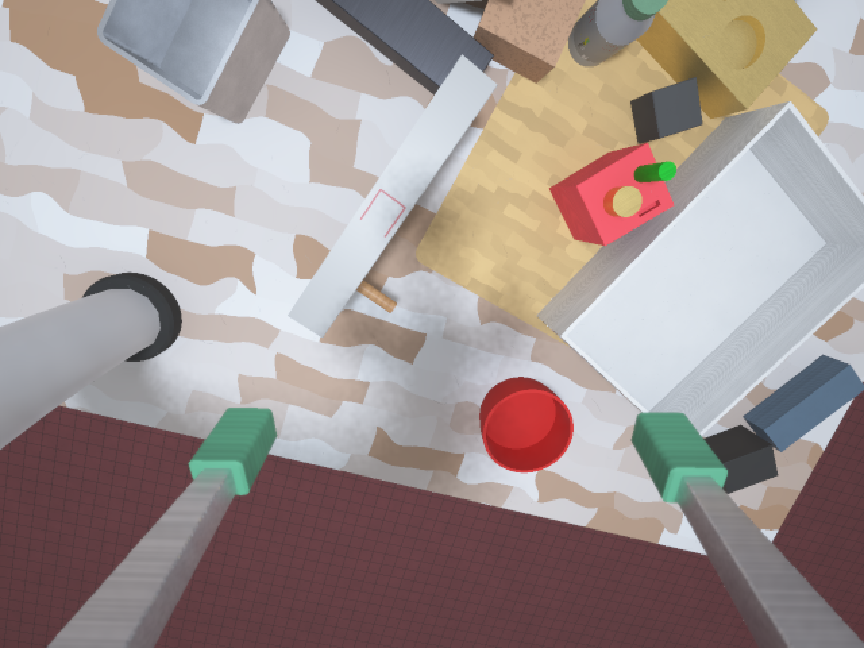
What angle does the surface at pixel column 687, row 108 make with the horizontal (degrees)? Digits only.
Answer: 0
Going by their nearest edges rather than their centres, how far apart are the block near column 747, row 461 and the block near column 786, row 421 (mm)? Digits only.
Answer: 7
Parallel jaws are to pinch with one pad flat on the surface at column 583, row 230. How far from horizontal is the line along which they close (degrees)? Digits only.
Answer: 0
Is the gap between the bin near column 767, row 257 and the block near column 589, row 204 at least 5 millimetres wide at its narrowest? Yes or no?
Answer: yes
